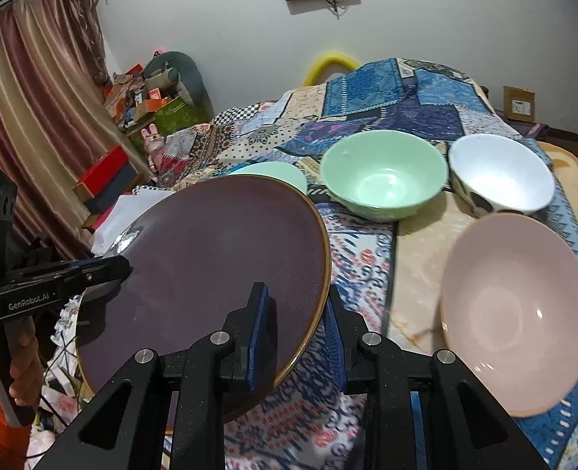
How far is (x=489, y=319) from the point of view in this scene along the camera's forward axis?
0.490 feet

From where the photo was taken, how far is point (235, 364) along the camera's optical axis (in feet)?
0.23

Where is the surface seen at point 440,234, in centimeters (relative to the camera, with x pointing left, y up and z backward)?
(-15.3, 0.0, -21.9)

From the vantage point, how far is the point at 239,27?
3.758 feet

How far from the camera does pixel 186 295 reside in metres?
0.15

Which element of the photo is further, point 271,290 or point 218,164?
point 218,164

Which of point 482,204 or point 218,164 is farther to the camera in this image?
point 218,164

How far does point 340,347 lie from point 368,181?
0.27m

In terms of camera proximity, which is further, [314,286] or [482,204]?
[482,204]

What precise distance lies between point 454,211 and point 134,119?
170.6 cm

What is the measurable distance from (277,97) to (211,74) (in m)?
0.52

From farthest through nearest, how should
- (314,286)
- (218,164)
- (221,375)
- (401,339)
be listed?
1. (218,164)
2. (401,339)
3. (314,286)
4. (221,375)

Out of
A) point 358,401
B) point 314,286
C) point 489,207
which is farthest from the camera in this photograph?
point 489,207

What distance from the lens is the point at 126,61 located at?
1.37 meters

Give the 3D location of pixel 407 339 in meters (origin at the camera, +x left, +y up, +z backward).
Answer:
(-0.092, -0.082, -0.166)

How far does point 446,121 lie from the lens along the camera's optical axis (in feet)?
1.30

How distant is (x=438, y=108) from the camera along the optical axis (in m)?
0.42

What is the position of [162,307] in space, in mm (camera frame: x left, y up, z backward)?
(84, -49, -147)

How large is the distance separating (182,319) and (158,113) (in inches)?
62.20

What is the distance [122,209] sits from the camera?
0.73 m

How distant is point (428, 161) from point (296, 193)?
19.8cm

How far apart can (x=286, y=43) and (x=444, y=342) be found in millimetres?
1636

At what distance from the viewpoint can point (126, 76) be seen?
139.3 cm
